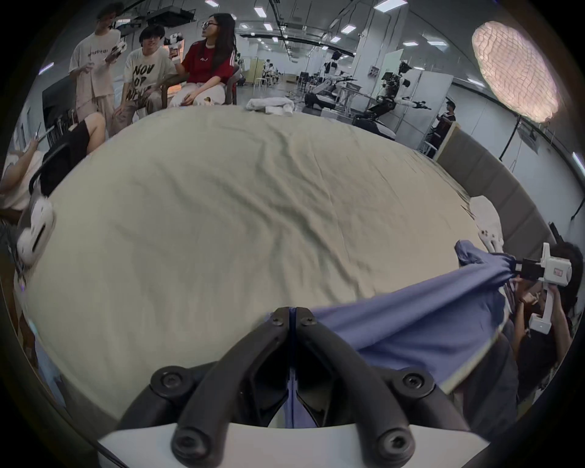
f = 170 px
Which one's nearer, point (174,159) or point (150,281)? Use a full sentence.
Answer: Measured from the camera, the closer of point (174,159) and point (150,281) is point (150,281).
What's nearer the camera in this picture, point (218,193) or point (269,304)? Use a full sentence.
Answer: Measured from the camera, the closer of point (218,193) and point (269,304) is point (269,304).
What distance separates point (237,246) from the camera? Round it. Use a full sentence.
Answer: The distance from the camera to point (237,246) is 0.21 meters.
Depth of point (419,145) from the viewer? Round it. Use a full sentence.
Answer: The photo places point (419,145) at a depth of 2.11 meters.
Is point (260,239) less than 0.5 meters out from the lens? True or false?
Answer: true
